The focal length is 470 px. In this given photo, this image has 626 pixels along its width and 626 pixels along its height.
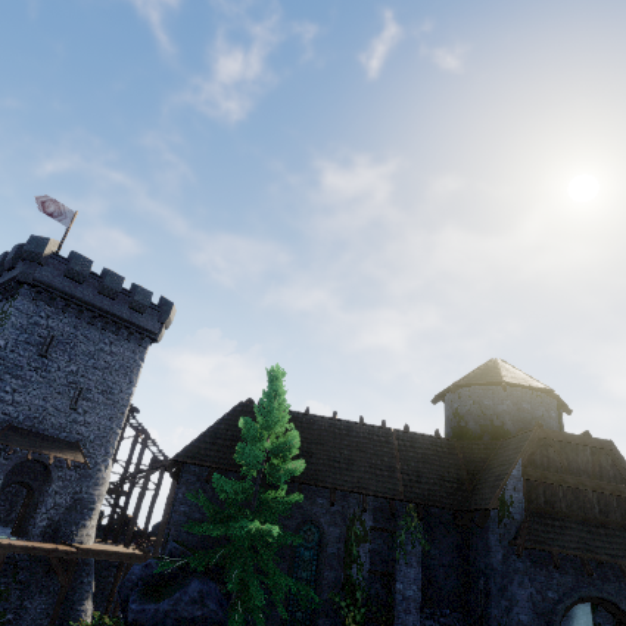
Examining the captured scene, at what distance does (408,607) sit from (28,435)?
76.6 feet

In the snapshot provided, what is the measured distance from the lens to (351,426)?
2283 centimetres

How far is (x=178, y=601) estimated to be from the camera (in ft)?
48.6

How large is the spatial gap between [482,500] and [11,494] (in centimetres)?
3301

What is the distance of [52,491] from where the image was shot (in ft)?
96.6

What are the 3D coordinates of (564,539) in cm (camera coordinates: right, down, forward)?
(864, 776, 1721)

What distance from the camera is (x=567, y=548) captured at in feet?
55.6

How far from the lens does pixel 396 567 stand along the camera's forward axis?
19280 mm

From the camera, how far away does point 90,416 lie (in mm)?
32024

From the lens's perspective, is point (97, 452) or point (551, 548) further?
point (97, 452)

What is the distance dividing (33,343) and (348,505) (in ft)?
73.3

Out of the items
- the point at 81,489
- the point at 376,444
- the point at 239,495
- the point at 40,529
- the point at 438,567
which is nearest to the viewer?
the point at 239,495

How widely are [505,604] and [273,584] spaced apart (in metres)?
7.72

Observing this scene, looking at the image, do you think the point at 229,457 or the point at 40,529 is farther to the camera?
the point at 40,529

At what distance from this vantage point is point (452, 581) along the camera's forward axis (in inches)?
768

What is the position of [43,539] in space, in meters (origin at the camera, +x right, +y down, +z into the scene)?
(-16.09, 13.41, 28.91)

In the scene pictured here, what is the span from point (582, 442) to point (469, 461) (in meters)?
4.85

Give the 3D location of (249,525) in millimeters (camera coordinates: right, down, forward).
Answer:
(-1987, 6498, 15117)

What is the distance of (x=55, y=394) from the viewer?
30.4 m

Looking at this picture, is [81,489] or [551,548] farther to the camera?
[81,489]

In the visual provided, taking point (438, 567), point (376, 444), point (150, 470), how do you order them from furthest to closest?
point (150, 470)
point (376, 444)
point (438, 567)

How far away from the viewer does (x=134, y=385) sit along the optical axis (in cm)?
3486

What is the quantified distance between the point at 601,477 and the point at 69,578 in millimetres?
27287
